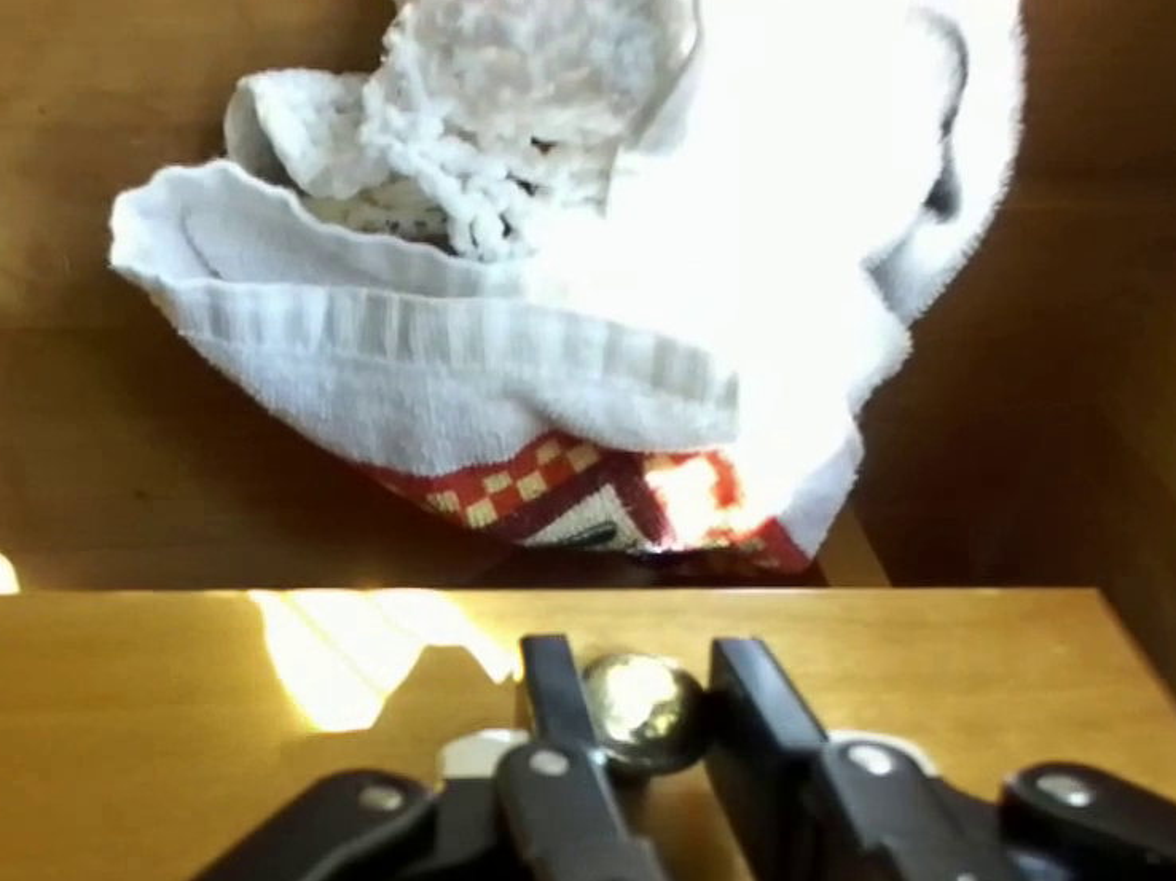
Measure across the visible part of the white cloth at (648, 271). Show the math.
True size ≈ 20.3 cm
Edge pixels: (118, 271), (955, 271)
Apparent size = 955 - 118 = 837 px
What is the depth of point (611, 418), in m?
0.26
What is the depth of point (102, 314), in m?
0.34
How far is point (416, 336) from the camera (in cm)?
25.9
